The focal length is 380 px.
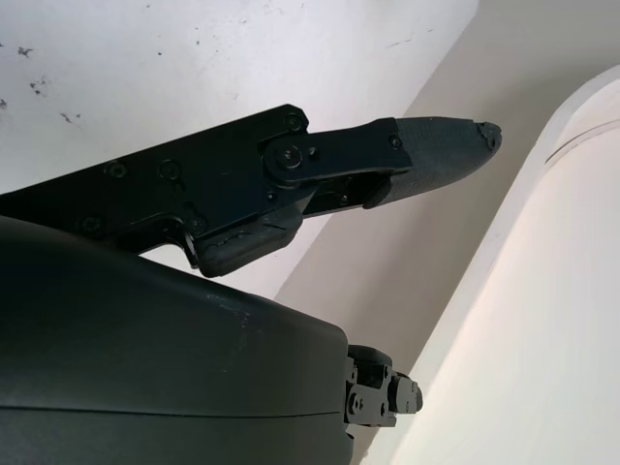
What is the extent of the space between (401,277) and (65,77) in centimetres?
74.6

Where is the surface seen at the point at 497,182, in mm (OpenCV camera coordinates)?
(428, -122, 906)

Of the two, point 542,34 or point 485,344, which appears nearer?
point 485,344

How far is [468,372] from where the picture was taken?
0.751 m

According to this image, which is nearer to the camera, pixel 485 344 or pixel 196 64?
pixel 196 64

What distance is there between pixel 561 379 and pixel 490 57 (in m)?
0.758

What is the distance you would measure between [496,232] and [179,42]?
1.908ft

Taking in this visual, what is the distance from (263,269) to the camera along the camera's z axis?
0.620 meters

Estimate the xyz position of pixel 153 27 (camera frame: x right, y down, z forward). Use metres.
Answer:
(-0.109, -0.136, 0.249)

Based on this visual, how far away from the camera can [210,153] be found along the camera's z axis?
0.265ft

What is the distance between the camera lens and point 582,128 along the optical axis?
0.878 metres

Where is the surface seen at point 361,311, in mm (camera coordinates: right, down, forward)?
(97, 173, 848)

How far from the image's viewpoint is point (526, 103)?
948mm

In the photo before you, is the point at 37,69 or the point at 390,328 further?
the point at 390,328

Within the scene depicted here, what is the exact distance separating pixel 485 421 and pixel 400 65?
66.5cm

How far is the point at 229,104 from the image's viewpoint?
34.1 centimetres

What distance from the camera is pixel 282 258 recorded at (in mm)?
657

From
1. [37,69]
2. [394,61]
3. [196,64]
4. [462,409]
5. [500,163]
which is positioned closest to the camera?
[37,69]

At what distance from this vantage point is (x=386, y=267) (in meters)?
0.865

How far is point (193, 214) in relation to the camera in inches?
3.04

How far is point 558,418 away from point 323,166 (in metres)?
0.833

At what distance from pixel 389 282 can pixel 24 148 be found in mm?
736

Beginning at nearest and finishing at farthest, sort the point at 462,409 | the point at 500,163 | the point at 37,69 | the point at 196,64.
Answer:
1. the point at 37,69
2. the point at 196,64
3. the point at 462,409
4. the point at 500,163
